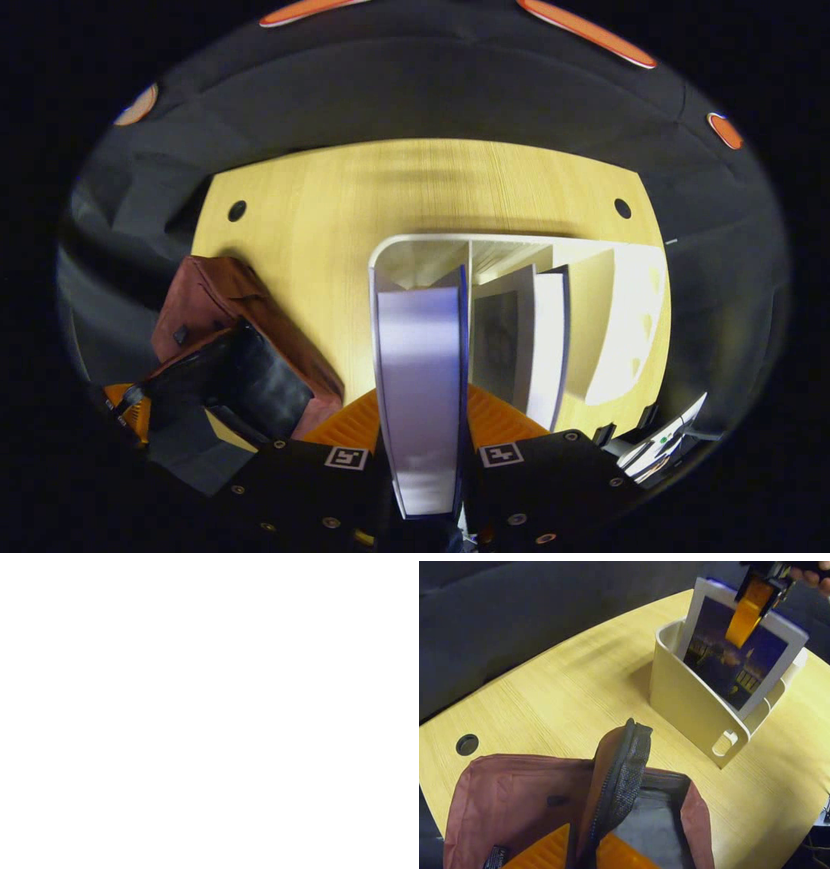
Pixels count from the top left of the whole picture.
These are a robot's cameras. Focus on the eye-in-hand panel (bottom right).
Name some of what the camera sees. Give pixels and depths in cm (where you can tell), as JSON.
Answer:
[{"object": "white bookshelf", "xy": [695, 708], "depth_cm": 43.6}, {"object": "brown schoolbag", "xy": [513, 803], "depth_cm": 31.8}, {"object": "book", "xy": [732, 661]}]

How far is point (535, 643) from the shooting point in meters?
0.562

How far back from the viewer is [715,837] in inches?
15.32

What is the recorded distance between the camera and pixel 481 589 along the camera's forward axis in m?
0.335

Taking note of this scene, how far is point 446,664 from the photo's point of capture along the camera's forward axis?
1.344ft

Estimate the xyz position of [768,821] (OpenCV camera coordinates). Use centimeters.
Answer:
(30.2, 22.8, 41.0)

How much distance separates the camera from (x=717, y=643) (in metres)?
0.358

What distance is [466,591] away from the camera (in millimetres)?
319

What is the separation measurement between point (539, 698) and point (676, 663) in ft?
1.045

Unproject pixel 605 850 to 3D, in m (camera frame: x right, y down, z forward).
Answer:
(-0.007, 0.074, 0.107)

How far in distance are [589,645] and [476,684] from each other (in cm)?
32.1

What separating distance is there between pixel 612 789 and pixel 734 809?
0.393m

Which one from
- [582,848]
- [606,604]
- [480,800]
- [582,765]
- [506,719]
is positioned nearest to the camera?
[582,848]

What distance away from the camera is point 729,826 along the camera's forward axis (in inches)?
15.83

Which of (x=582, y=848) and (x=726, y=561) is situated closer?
(x=582, y=848)

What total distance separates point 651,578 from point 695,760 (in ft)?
1.815

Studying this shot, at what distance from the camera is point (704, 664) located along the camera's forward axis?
406 millimetres
